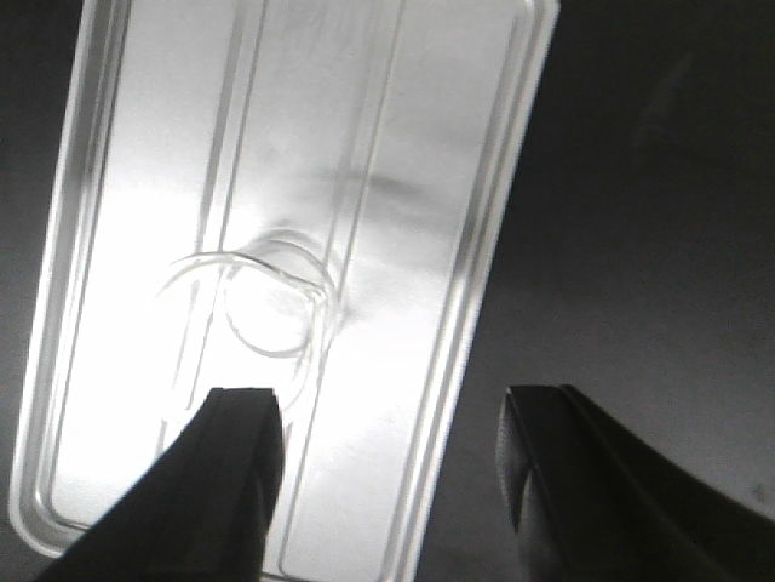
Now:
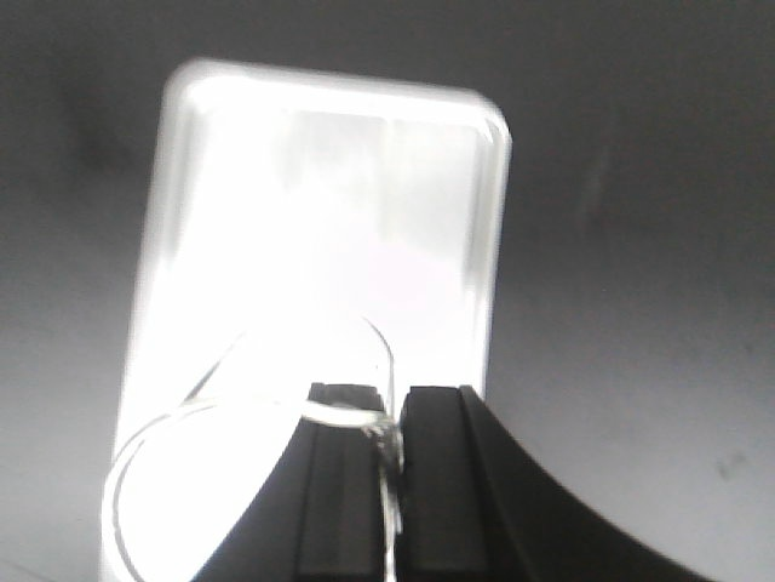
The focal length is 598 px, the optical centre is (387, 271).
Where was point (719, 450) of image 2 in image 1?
[753, 469]
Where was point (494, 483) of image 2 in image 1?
on the gripper
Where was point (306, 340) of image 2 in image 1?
[256, 259]
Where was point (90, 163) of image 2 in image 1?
out of view
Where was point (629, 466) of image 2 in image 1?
hidden
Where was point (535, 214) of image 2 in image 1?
[578, 136]
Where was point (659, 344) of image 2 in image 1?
[706, 330]
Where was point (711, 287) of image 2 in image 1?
out of view
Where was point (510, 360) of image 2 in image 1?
[509, 322]
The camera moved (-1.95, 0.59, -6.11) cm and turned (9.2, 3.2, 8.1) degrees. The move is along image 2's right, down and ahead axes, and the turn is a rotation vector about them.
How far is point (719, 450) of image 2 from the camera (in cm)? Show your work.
Same point in image 1: (753, 469)
Lens distortion: small
Without the rotation = (753, 469) rotated by (-9.2, -3.2, -8.1) degrees = (760, 519)
Disparity in y = 519 - 450 = 69 px
Pixels from centre = 519 - 271 = 248 px
Depth = (focal length · move down - pixels from centre · move ahead) / disparity = (598 · 0.59 - 248 · (-6.11)) / 69 = (352.82 - (-1515.28)) / 69 = 1868.1 / 69 = 27.1 cm
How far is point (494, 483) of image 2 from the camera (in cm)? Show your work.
Same point in image 1: it moves with the camera, so can't triangulate
Estimated depth ≈ 8.0 cm
